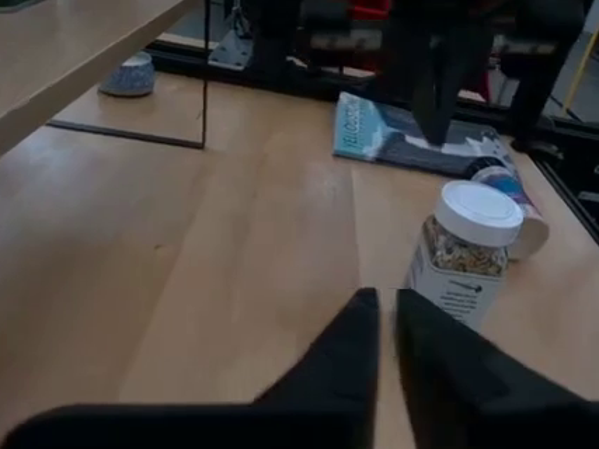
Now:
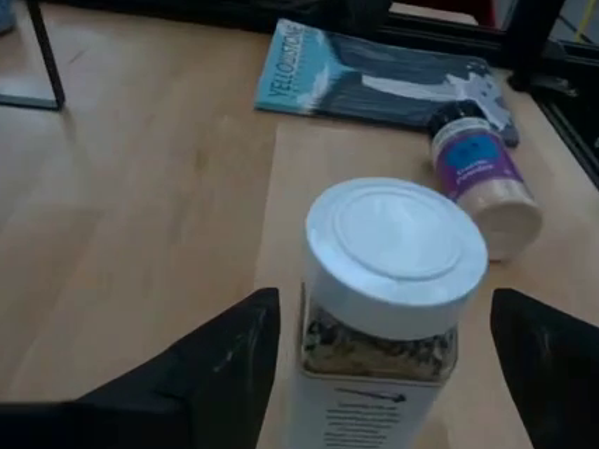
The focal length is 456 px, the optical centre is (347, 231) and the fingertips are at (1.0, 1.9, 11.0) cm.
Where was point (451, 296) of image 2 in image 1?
[508, 225]
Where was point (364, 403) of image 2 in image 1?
[459, 292]
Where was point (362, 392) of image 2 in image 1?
[461, 283]
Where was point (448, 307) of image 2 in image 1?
[508, 230]
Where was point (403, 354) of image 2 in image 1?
[484, 260]
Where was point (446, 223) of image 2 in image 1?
[504, 202]
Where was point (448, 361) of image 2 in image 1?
[503, 267]
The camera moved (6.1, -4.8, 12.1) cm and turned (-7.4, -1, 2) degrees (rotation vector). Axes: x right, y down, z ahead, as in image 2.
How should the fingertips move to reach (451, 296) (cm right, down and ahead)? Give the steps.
Same point in image 1: (508, 225)
Lens distortion: small
Corrected for the turn = (508, 225) rotated by (7.4, 1, -2) degrees = (517, 160)
Parallax in y = 160 - 296 = -136 px
Pixels from centre = 160 - 231 = -71 px
Depth = (focal length × move down - pixels from centre × move ahead) / parallax = (456 × (-4.8) - (-71) × 12.1) / (-136) = (-2188.8 - (-859.1)) / (-136) = -1329.7 / (-136) = 9.8 cm
Right of the camera = (x - centre x) × depth / focal length = (451 - 347) × 9.8 / 456 = 2.2 cm
Down from the camera = (y - centre y) × depth / focal length = (296 - 231) × 9.8 / 456 = 1.4 cm
Offset = (right, down, depth) - fingertips = (2.2, 1.4, 9.8) - (1.0, 1.9, 11.0) = (1.2, -0.5, -1.2) cm
Between the fingers? yes
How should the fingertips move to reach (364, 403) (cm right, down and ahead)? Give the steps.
Same point in image 1: (459, 292)
Lens distortion: small
Corrected for the turn = (459, 292) rotated by (7.4, 1, -2) degrees = (468, 229)
Parallax in y = 229 - 403 = -174 px
Pixels from centre = 229 - 231 = -2 px
Depth = (focal length × move down - pixels from centre × move ahead) / parallax = (456 × (-4.8) - (-2) × 12.1) / (-174) = (-2188.8 - (-24.2)) / (-174) = -2164.6 / (-174) = 12.4 cm
Right of the camera = (x - centre x) × depth / focal length = (364 - 347) × 12.4 / 456 = 0.5 cm
Down from the camera = (y - centre y) × depth / focal length = (403 - 231) × 12.4 / 456 = 4.7 cm
Offset = (right, down, depth) - fingertips = (0.5, 4.7, 12.4) - (1.0, 1.9, 11.0) = (-0.5, 2.8, 1.4) cm
Between the fingers? no
